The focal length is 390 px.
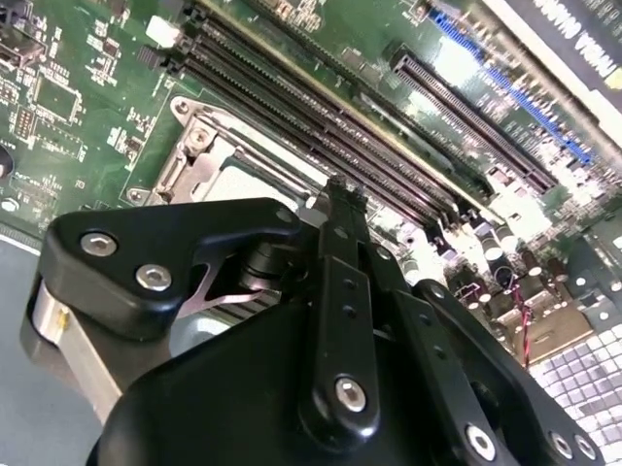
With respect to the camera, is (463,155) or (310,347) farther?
(463,155)

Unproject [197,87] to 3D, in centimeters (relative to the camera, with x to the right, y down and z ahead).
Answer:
(-4.5, -5.8, 15.5)

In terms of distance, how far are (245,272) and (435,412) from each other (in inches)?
2.37

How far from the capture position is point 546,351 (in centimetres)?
19.7

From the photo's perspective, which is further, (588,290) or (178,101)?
(588,290)

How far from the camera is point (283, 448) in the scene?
0.186 ft

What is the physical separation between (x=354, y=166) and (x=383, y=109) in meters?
0.03

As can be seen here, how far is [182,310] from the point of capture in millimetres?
91

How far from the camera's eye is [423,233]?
0.20 metres

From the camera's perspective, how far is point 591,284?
191 millimetres

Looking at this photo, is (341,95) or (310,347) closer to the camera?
(310,347)

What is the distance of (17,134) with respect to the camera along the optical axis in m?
0.17

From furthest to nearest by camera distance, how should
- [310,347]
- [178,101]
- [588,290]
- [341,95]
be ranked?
[588,290] → [178,101] → [341,95] → [310,347]

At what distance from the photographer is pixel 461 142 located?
6.44 inches

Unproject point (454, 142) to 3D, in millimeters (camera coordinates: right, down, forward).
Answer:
(62, -38, 164)

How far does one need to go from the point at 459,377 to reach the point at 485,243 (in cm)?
13.4

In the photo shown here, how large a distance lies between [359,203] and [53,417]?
305 mm

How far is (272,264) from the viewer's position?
108 millimetres

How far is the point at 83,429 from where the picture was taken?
0.30 meters

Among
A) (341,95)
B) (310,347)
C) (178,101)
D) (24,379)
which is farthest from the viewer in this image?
(24,379)

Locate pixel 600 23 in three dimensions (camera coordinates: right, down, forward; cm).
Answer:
(5.7, -4.1, 7.5)

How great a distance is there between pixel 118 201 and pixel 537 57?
184 mm

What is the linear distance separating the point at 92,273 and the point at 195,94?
110mm
